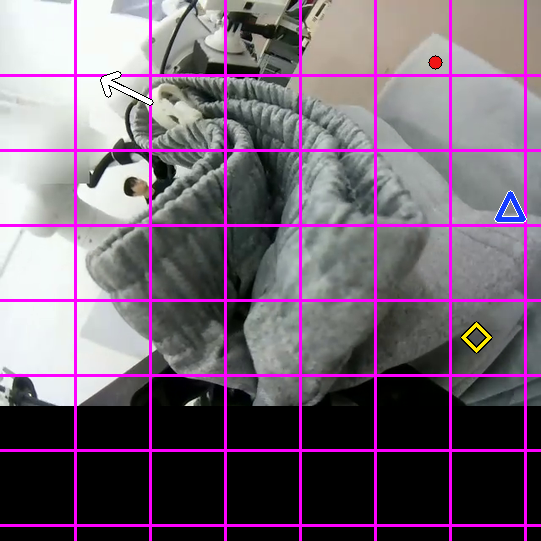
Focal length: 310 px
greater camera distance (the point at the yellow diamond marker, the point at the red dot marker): point at the red dot marker
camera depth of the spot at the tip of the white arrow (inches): 123.1
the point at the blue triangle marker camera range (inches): 6.2
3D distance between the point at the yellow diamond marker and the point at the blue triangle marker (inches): 3.4
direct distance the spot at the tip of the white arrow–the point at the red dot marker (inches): 154.6
